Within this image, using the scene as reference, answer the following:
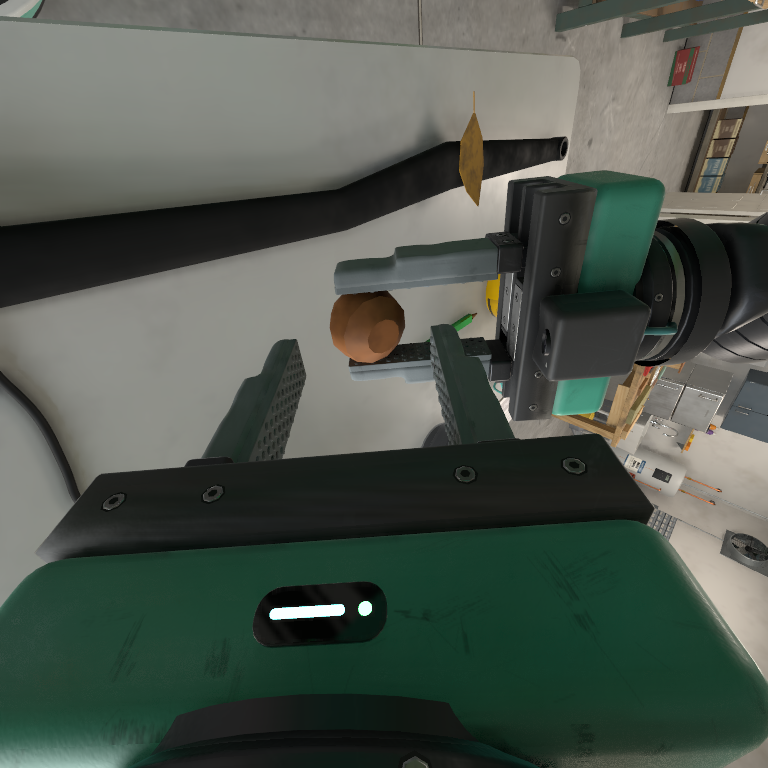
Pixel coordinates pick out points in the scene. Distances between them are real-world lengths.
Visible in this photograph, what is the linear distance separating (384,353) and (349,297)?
0.033 meters

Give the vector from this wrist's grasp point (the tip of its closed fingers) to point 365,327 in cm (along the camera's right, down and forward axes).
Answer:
(-0.1, -1.2, 0.7)

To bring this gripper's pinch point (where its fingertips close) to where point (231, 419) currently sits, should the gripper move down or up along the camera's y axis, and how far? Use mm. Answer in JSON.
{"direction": "down", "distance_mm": 25}

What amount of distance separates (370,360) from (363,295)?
0.033m

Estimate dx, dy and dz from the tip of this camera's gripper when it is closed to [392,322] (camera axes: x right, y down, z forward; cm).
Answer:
(1.2, -1.5, 1.2)

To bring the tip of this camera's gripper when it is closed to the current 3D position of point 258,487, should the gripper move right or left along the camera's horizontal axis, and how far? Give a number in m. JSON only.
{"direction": "left", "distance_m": 0.017}

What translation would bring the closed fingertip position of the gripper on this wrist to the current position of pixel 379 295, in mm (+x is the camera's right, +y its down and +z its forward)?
(6, -27, 9)

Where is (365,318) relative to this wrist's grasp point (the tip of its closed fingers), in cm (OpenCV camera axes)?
(-0.1, -1.6, 0.7)

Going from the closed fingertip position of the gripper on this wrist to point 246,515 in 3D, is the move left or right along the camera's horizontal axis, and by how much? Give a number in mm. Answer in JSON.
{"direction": "left", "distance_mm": 18}

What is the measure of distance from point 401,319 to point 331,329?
0.035 metres

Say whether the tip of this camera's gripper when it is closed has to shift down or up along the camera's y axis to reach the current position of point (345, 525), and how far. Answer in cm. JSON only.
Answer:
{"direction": "down", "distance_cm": 3.9}

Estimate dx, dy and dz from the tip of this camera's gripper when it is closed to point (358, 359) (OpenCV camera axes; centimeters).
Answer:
(-0.5, 0.2, 2.0)

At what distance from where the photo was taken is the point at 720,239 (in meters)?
0.157

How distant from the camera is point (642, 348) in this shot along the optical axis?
166mm

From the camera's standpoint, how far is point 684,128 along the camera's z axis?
14.862ft

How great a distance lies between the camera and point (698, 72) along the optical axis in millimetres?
3565

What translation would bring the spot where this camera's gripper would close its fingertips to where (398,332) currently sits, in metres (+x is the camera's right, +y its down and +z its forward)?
(0.015, -0.011, 0.018)

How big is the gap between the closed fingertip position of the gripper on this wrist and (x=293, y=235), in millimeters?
163

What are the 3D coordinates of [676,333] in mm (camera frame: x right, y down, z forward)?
(128, -22, 162)

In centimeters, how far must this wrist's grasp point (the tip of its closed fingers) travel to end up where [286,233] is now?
16.0
